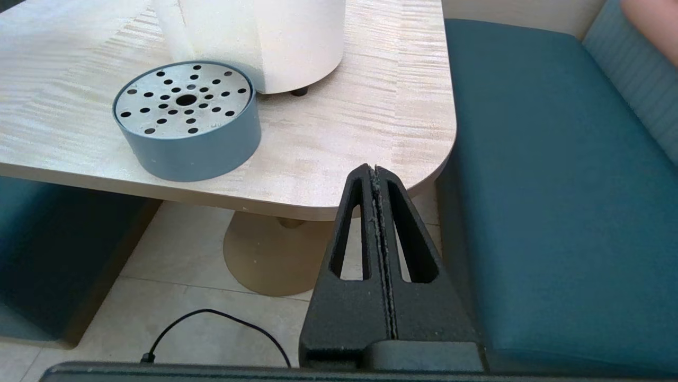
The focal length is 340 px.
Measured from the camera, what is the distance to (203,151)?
286 millimetres

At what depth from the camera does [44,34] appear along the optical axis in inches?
18.86

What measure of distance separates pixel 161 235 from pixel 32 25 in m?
0.78

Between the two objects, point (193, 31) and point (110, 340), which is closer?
point (193, 31)

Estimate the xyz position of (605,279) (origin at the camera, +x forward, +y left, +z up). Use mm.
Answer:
(590, -457, -152)

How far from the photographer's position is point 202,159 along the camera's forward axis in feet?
0.96

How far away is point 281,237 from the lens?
1120mm

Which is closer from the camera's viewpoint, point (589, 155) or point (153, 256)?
point (589, 155)

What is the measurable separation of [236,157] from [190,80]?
0.09 m

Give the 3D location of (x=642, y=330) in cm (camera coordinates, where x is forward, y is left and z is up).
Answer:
(54.5, -48.1, -22.3)

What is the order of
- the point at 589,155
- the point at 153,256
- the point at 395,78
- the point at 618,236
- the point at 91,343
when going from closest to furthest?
the point at 395,78 → the point at 618,236 → the point at 589,155 → the point at 91,343 → the point at 153,256

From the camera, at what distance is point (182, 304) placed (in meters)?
1.01

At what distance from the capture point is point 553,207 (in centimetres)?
68.5

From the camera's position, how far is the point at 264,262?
1069 millimetres

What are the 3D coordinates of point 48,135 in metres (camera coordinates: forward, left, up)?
(0.339, 0.293, 0.056)

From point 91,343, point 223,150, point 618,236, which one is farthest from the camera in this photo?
point 91,343

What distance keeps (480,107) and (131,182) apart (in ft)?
2.75

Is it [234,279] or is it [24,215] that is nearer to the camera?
[24,215]

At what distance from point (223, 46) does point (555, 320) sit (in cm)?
61.6

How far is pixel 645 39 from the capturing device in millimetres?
911

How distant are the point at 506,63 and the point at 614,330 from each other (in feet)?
2.59

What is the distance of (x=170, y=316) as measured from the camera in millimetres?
984

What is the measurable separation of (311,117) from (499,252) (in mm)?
445
